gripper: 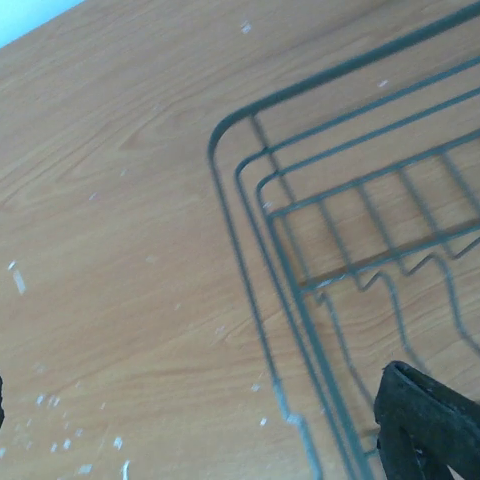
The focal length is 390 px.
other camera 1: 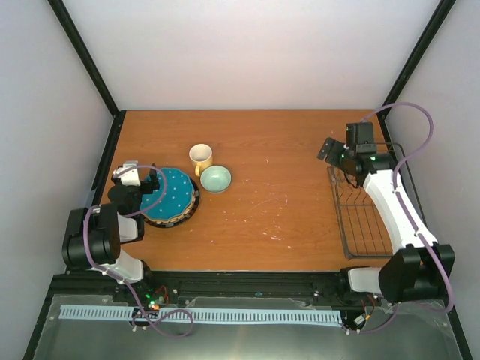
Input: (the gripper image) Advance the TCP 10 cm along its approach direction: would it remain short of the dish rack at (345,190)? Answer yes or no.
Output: yes
